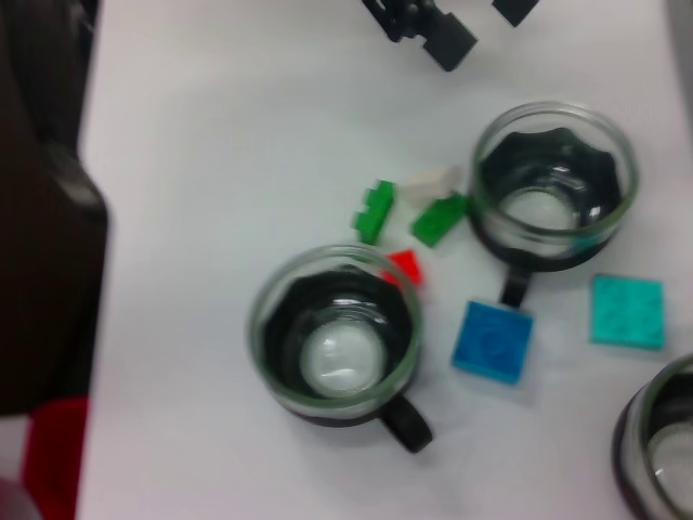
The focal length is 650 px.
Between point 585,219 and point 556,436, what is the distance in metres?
0.113

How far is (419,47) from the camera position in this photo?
0.419 metres

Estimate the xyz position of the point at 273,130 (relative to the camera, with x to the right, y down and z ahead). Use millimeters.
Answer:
(-48, -80, 398)

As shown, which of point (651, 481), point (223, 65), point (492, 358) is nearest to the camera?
point (651, 481)

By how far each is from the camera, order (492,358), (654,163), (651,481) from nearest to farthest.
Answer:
(651,481) → (492,358) → (654,163)

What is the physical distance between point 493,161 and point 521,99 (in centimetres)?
7.6

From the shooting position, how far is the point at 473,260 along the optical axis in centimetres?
34.5

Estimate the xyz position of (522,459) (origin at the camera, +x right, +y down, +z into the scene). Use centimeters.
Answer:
(7.6, 8.9, 29.6)

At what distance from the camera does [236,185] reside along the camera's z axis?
1.250 feet

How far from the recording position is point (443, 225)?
34.6cm

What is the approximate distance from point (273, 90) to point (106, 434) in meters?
0.225

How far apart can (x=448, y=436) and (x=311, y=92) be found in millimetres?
226

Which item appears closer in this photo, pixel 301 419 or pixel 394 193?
pixel 301 419

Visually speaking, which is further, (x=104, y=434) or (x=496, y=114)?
(x=496, y=114)

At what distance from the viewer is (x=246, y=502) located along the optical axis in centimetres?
29.7

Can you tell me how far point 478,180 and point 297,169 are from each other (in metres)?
0.118

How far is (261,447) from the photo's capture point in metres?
0.308

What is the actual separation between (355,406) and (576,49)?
0.892 feet

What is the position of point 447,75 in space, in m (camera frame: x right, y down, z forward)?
(0.058, -0.116, 0.406)

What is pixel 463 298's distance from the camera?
13.20 inches

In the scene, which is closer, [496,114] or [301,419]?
[301,419]

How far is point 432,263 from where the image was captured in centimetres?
34.6

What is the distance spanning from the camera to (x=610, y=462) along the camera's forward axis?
293mm
